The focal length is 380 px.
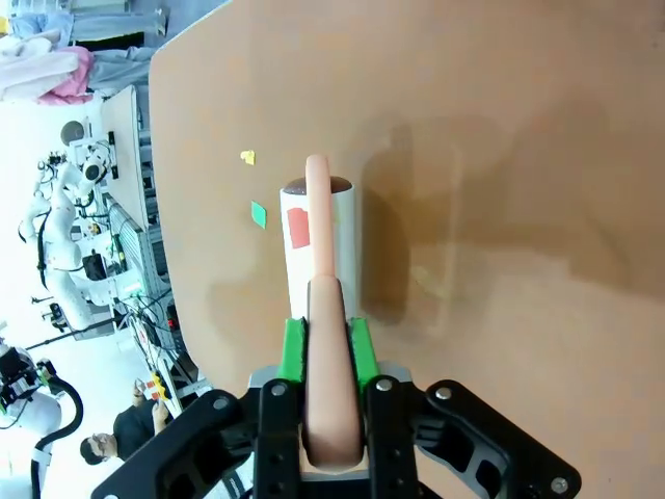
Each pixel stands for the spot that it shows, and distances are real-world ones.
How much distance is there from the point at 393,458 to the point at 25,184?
15.286 feet

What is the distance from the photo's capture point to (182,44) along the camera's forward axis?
45.2 cm

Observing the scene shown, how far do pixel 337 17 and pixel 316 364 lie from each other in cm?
21.6

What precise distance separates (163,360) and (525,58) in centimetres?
179.6

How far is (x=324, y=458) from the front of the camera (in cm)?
10.2

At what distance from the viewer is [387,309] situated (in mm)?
243

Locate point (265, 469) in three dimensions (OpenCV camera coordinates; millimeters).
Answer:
(-18, 56, 86)

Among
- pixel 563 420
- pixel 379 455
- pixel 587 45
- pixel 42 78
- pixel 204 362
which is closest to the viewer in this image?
pixel 379 455

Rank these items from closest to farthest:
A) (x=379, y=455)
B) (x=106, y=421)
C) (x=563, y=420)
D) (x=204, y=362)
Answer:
(x=379, y=455) < (x=563, y=420) < (x=204, y=362) < (x=106, y=421)

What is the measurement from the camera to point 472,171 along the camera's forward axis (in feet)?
0.562

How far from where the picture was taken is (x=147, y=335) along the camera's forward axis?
1.745 m

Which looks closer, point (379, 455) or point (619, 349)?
point (379, 455)

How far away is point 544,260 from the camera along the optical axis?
150 millimetres

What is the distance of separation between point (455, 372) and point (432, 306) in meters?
0.042

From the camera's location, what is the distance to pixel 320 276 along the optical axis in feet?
0.548

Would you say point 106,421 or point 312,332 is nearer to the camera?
point 312,332

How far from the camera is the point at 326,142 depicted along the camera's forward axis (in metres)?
0.256

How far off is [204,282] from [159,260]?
3.730 ft

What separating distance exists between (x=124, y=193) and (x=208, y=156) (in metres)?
1.488

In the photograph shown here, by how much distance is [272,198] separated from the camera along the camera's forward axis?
1.085 ft

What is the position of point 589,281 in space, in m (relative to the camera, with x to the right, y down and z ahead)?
(0.109, 0.011, 0.134)

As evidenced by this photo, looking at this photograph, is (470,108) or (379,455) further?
(470,108)

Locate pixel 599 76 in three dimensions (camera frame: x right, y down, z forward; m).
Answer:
(0.105, -0.071, 0.110)
